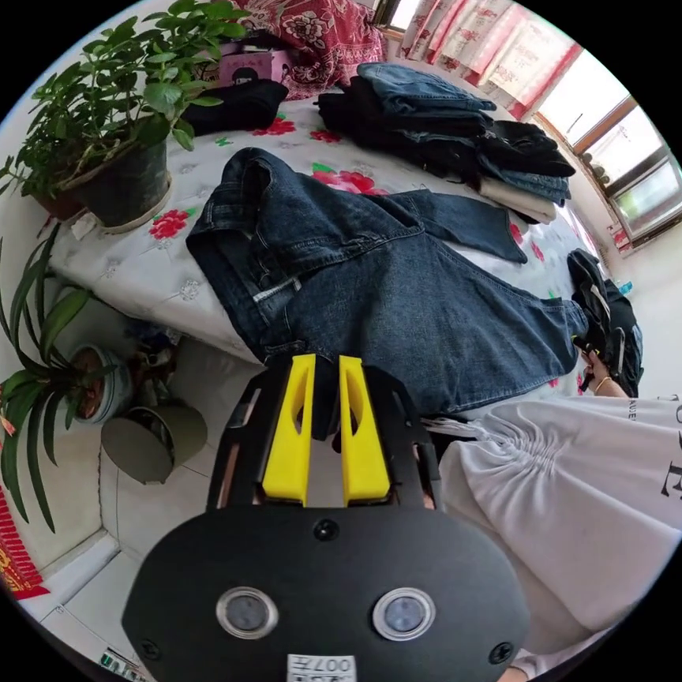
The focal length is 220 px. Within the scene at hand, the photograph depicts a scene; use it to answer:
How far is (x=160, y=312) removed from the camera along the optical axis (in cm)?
32.8

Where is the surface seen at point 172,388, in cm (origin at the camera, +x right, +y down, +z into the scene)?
(-96.2, 25.8, 102.7)

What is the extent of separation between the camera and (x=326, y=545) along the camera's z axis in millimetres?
40

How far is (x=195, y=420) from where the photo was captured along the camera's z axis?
94.6cm

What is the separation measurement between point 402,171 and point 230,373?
1.196m

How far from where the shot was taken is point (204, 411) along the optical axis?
41.26 inches

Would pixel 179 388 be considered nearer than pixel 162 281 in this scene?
No

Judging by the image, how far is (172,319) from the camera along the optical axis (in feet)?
1.100

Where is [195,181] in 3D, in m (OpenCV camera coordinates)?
(-0.339, -0.389, 0.384)

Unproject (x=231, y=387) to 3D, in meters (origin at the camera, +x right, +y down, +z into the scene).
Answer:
(-0.600, 0.251, 1.111)

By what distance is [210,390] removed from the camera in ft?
3.552

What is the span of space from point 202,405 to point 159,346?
0.399 metres

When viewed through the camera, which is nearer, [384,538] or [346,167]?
[384,538]

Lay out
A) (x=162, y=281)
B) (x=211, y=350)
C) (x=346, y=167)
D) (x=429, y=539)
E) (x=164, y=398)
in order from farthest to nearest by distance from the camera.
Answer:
(x=211, y=350)
(x=164, y=398)
(x=346, y=167)
(x=162, y=281)
(x=429, y=539)

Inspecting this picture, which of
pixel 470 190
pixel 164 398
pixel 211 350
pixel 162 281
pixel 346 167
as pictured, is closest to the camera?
pixel 162 281

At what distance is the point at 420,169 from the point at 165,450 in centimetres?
127.8

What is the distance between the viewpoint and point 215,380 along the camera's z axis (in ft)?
3.614

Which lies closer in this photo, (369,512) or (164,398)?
(369,512)

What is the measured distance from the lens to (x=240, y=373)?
1.139m

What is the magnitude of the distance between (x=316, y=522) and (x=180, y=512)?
1.539 meters

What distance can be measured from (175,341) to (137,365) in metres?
0.234

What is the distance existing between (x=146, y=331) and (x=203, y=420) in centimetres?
56.7

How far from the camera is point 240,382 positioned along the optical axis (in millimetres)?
1125
